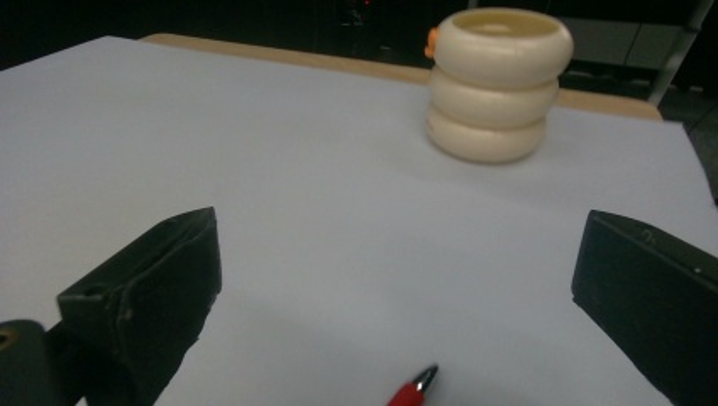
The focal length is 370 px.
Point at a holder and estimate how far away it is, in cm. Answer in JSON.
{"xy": [498, 82], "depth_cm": 25.9}
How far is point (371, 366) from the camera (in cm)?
18.3
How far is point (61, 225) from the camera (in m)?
0.265
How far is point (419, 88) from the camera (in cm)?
42.5
